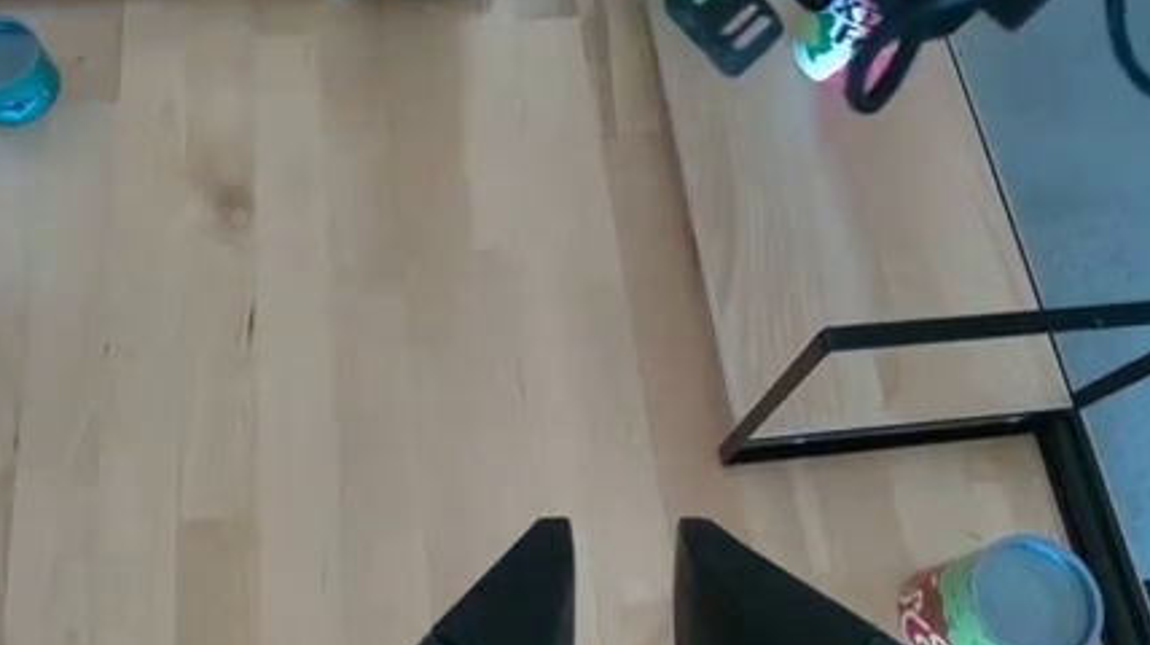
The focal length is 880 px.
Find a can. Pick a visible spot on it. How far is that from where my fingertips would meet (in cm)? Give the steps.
Where the fingertips would meet: pixel (611, 551), depth ≈ 10.9 cm
Can: pixel (1003, 608), depth ≈ 42.5 cm
Ahead = object depth - fingertip depth = 42.5 - 10.9 = 31.6 cm
Right of the fingertips ≈ 22.4 cm
Down from the fingertips ≈ 8.3 cm
Total distance = sqrt(ahead^2 + right^2 + down^2) = sqrt(31.6^2 + 22.4^2 + 8.3^2) = 39.6 cm
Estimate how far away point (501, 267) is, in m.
0.570
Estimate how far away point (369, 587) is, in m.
0.495
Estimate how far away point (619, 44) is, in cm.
63.8
